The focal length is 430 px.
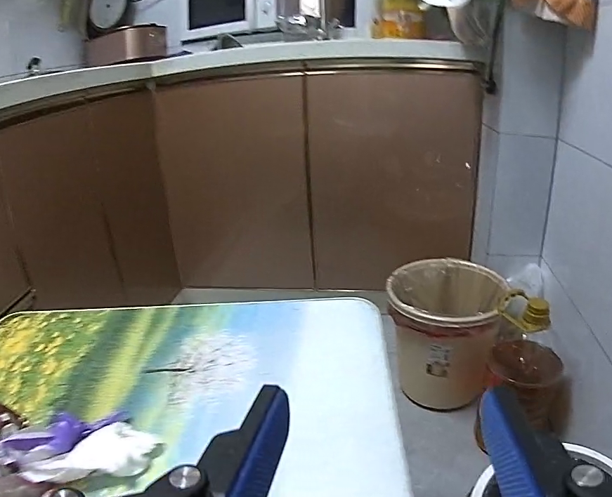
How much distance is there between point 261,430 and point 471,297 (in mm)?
970

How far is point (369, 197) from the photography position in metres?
1.157

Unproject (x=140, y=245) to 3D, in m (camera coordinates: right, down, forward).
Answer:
(-0.462, -0.014, 1.144)

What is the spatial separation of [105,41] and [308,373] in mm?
1498

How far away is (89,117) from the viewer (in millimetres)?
886

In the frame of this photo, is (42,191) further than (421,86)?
No

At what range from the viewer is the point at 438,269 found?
993 millimetres

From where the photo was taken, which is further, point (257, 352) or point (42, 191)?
point (42, 191)

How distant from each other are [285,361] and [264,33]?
1422 millimetres

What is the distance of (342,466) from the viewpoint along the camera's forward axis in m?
0.303

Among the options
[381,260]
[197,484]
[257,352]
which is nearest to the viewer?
[197,484]

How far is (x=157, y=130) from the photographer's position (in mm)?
1184

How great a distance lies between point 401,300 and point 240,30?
121.5 cm

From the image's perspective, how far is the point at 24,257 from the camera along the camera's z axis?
0.706 m

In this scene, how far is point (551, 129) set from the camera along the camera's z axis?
827mm

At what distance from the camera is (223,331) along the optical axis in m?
0.491

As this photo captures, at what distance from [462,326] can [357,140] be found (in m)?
0.566

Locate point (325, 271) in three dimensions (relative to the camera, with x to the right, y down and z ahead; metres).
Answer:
(0.058, 0.067, 1.274)

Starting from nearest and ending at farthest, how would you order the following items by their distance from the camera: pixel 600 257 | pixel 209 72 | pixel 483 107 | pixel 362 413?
pixel 362 413
pixel 600 257
pixel 483 107
pixel 209 72

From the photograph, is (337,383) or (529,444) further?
(337,383)

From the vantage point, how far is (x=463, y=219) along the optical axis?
44.70 inches

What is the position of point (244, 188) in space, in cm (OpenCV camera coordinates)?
(-17.7, -16.9, 121.1)

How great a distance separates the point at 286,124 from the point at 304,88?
0.109 m
